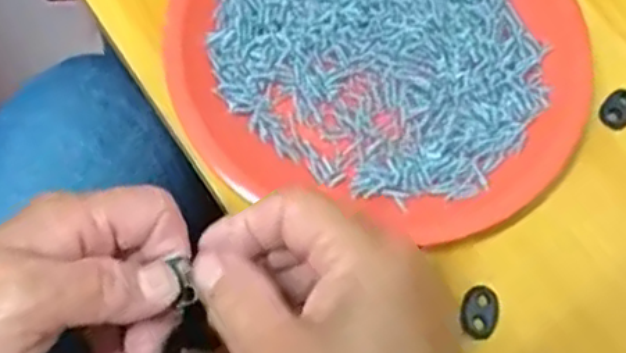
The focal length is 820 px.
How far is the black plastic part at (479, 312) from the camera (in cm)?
35.1
